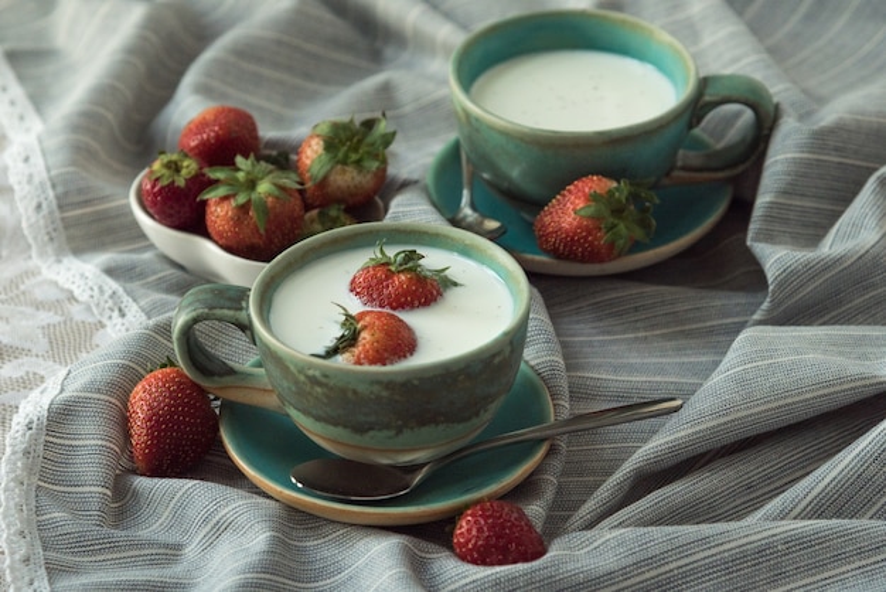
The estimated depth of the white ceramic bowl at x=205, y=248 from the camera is 841 millimetres.
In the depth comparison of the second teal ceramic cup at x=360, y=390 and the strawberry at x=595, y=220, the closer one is the second teal ceramic cup.
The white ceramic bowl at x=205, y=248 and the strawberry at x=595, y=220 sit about 164 millimetres from each other.
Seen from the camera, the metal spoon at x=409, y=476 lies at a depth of 706 millimetres.
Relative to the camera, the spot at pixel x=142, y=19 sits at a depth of 1023 millimetres.
